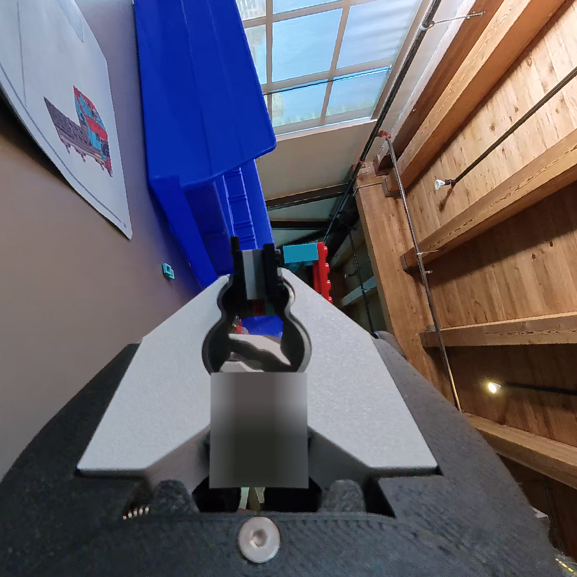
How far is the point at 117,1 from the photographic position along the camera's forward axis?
0.299m

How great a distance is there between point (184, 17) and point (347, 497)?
0.427 meters

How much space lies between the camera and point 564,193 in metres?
3.004

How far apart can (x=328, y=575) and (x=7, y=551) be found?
49 millimetres

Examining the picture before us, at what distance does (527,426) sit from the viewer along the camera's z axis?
12.465 feet

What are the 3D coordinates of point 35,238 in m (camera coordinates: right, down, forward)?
(-0.086, -0.016, 0.107)

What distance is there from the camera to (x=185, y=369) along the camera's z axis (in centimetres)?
8.2

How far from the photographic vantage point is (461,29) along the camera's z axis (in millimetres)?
3418

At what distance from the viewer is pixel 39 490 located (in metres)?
0.054

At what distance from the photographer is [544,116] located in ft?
10.158

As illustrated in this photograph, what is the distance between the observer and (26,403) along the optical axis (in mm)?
86

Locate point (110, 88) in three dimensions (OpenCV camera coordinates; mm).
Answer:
(-121, -131, 225)

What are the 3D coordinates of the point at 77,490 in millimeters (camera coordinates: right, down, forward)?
(-38, 36, 54)

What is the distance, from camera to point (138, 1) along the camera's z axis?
0.365 meters
